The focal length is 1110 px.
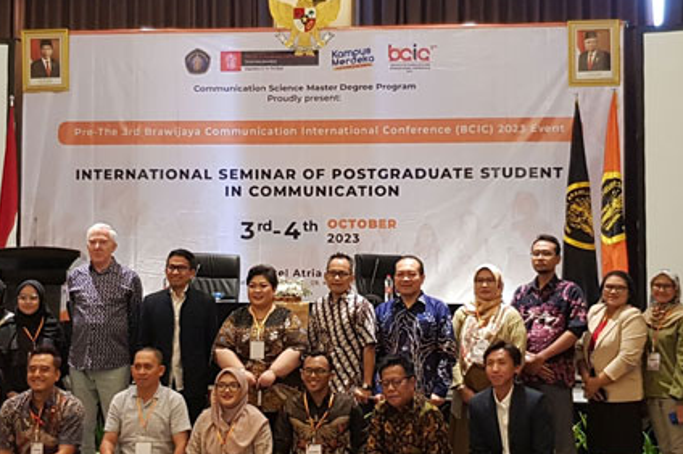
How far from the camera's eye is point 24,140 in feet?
20.8

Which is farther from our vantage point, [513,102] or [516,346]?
[513,102]

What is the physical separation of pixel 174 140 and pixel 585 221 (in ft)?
7.69

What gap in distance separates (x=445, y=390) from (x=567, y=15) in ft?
13.8

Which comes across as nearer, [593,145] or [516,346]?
[516,346]

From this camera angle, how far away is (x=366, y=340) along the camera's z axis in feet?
14.5

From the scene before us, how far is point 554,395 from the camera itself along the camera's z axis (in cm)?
448

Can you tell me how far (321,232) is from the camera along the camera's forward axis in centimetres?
630

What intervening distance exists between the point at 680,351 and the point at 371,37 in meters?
2.69

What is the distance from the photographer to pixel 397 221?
632cm

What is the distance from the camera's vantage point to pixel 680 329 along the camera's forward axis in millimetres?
4540

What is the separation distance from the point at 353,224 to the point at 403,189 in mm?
344

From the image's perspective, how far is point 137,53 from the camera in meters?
6.37

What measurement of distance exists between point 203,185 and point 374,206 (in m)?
0.98

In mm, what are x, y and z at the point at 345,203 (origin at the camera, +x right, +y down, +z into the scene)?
(21, -132, 6316)

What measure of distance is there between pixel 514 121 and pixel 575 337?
7.00ft

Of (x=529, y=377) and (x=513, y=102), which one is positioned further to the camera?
(x=513, y=102)

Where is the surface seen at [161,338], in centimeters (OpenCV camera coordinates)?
(-73, 46, 448)

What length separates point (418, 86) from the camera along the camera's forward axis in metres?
6.36

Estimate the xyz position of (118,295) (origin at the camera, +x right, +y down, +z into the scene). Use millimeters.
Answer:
(-920, 282, 4513)

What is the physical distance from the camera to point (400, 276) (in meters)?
4.40
